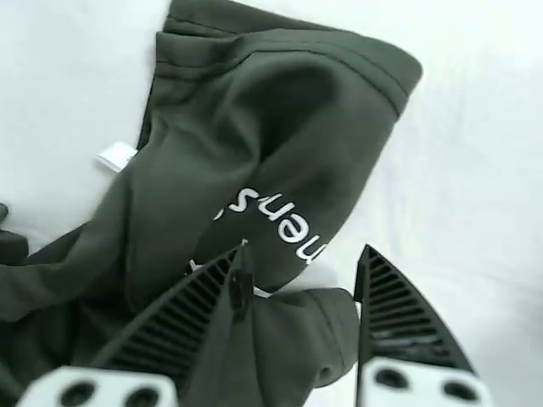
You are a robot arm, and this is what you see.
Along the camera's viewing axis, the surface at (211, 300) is 105 millimetres out.
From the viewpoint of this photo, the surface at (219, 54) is 162 millimetres away.
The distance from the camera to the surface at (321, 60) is 136 millimetres.
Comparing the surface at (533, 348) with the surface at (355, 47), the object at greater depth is the surface at (533, 348).
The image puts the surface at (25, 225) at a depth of 201 millimetres.
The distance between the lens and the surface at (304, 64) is 137 millimetres.
